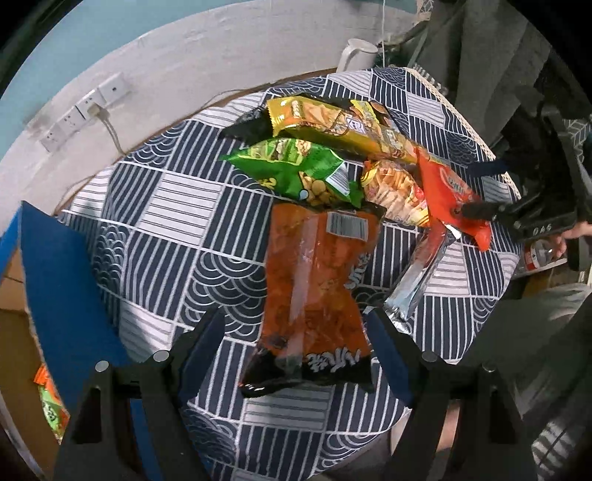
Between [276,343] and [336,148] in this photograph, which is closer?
[276,343]

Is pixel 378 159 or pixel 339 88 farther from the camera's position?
pixel 339 88

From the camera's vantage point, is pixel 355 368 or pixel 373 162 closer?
pixel 355 368

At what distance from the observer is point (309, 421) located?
0.160 metres

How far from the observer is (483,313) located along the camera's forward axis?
18.7 cm

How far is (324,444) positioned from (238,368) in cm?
10.8

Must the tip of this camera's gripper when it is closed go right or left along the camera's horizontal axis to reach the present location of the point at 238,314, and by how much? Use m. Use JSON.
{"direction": "left", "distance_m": 0.049}

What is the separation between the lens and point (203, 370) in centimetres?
7.7

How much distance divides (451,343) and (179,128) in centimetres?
38.8

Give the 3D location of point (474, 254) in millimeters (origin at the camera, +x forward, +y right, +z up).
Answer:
(230, 235, -7)

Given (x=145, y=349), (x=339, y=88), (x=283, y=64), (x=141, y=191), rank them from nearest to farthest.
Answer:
1. (x=145, y=349)
2. (x=141, y=191)
3. (x=339, y=88)
4. (x=283, y=64)

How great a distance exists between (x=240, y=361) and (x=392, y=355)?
5.48 inches

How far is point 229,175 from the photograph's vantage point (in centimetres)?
22.9

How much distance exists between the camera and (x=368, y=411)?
162 millimetres

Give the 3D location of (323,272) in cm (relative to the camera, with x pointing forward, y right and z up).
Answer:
(14.5, 1.9, -1.5)

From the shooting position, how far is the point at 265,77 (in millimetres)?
684

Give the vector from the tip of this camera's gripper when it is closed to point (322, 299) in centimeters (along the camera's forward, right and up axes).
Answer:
(1.0, 1.8, 0.3)

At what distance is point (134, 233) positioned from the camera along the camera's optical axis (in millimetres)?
187

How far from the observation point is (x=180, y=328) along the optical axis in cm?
17.1

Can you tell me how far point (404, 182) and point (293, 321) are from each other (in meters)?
0.165

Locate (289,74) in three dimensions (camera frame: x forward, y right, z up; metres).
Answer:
(0.722, -0.019, 0.711)

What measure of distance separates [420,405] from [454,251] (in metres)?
0.252

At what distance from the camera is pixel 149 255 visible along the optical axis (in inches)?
7.33

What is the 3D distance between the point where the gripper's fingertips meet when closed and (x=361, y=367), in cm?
6.6

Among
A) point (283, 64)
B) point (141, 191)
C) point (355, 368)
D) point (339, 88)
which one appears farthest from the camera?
point (283, 64)

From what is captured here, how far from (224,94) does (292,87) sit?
59.3 centimetres

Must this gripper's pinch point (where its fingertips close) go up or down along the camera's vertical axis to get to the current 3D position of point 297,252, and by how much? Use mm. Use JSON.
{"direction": "up", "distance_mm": 33}
